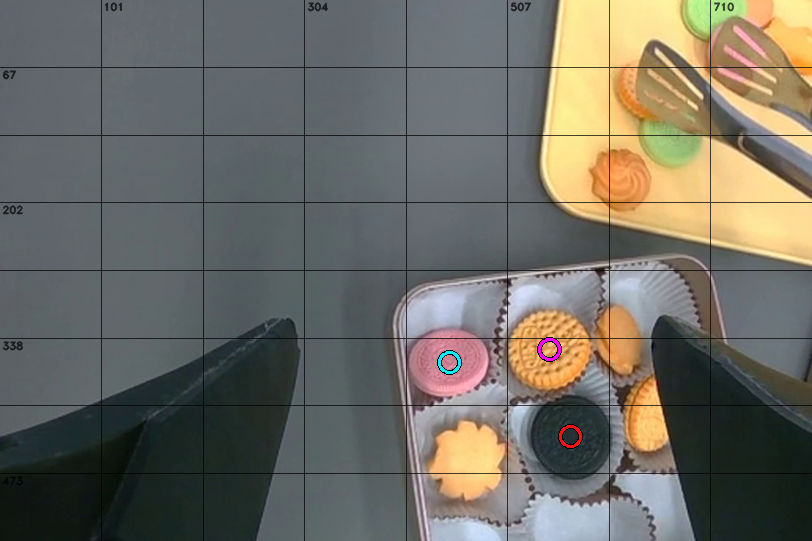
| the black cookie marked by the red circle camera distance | 35 cm |
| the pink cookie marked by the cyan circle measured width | 4 cm |
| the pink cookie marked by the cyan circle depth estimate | 34 cm |
